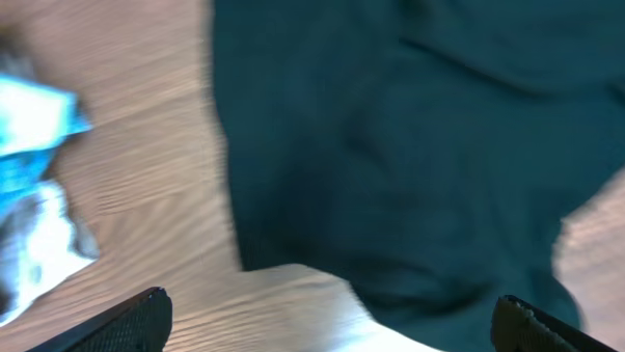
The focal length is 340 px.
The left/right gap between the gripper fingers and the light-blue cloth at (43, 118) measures 25.0 cm to the left.
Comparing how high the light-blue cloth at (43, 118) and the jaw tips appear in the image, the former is higher.
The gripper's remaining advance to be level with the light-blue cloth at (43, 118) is 21.3 cm.
